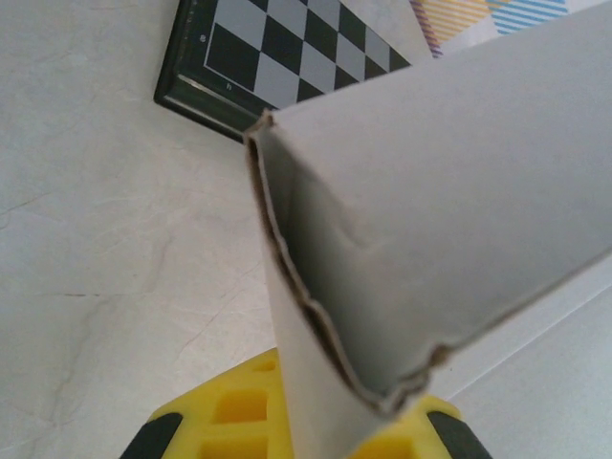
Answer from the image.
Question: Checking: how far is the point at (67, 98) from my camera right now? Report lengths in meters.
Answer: Somewhere near 0.235 m.

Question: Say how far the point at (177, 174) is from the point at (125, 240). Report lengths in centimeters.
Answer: That's roughly 6.2 cm.

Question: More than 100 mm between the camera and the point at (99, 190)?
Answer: yes

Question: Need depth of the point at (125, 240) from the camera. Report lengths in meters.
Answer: The depth is 0.241 m.

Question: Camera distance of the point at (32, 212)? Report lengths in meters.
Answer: 0.211 m or so.

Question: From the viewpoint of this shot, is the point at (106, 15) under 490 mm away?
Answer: yes

